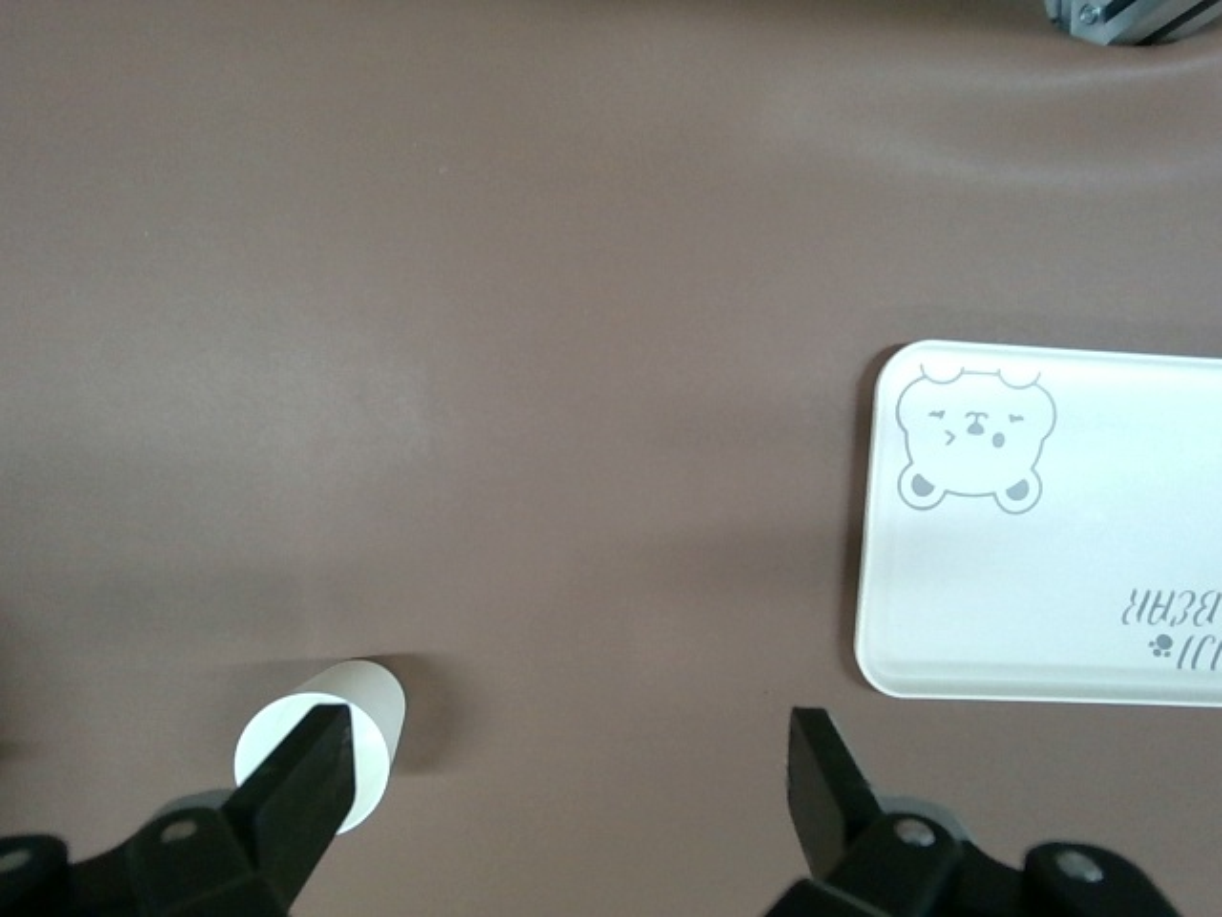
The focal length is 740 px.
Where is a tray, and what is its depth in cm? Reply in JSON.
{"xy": [1041, 553], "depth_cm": 46.6}
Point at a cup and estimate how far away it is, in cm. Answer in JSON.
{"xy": [358, 682], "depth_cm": 40.7}
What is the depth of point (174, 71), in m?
0.420
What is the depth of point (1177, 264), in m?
0.460
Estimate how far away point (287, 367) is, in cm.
43.6
